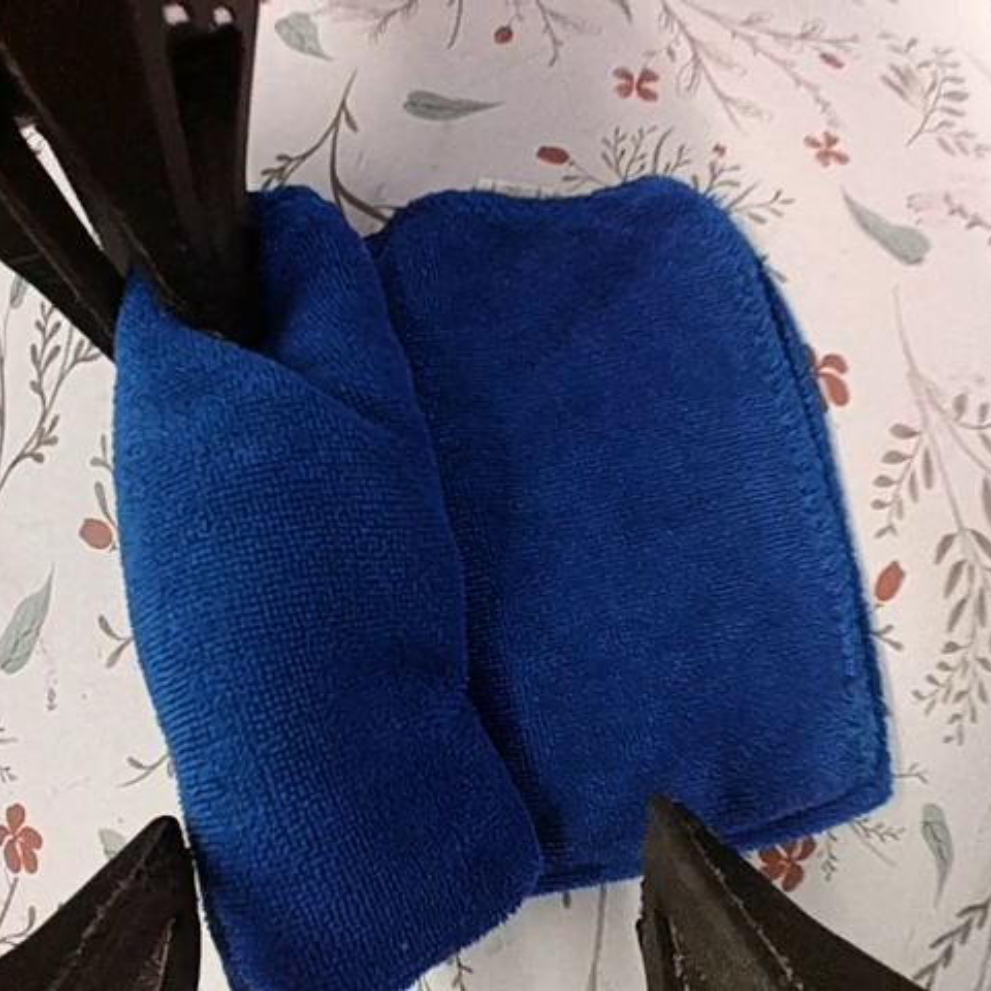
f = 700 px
**In image space from the wrist cam, does the gripper go up or down toward the layered blue cloth at pixel column 492, row 568? Reply in plain English.**
In the wrist camera image, pointing straight at the layered blue cloth at pixel column 492, row 568 requires the gripper to move up.

**Along the direction of approach, how far does the towel at pixel column 669, row 638 lie ahead of the tips, in inches? Reply in plain English.**
The approach depth from the fingertips to the towel at pixel column 669, row 638 is about 1.7 inches.

**how much further forward from the jaw tips to the layered blue cloth at pixel column 492, row 568
I need it in inches. Reply in plain English.**
Projected onto the approach axis, the distance from the fingertips to the layered blue cloth at pixel column 492, row 568 comes to 2.2 inches.

**Tell me how to nudge the arm so it's aiming right at the towel at pixel column 669, row 638. I need it in inches. Reply in plain English.**
In the plane normal to the approach direction, the tool must move to align with the towel at pixel column 669, row 638 by 2.0 inches right and 0.2 inches up.

**For the next grasp on the layered blue cloth at pixel column 492, row 568, shift left or shift right? Reply in plain English.**
Relative to the gripper, the layered blue cloth at pixel column 492, row 568 is on the right.

